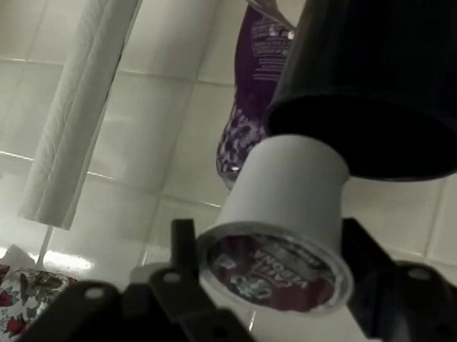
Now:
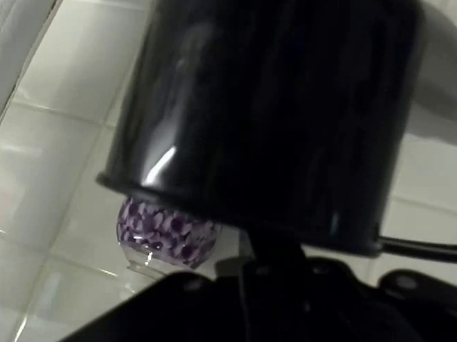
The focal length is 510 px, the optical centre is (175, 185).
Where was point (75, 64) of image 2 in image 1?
[165, 31]
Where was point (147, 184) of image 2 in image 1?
moved
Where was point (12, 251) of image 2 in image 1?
[131, 195]
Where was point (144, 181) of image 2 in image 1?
moved
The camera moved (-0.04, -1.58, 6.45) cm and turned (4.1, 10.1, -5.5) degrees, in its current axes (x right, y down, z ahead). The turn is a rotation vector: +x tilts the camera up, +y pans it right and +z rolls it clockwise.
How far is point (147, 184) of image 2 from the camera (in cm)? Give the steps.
Match in image 1: it moved, so can't triangulate
Depth: about 11.6 cm
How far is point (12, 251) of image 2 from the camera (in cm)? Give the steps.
Match in image 1: (131, 195)
Lens distortion: small
Without the rotation = (131, 195) rotated by (-4.1, -10.1, 5.5) degrees = (35, 224)
Parallax in y = 224 - 251 = -27 px
Pixels from centre = 224 - 185 = 39 px
Depth = (focal length * move down - pixels from centre * move ahead) / parallax = (510 * (-1.58) - 39 * 6.45) / (-27) = (-805.8 - 251.55) / (-27) = -1057.35 / (-27) = 39.2 cm
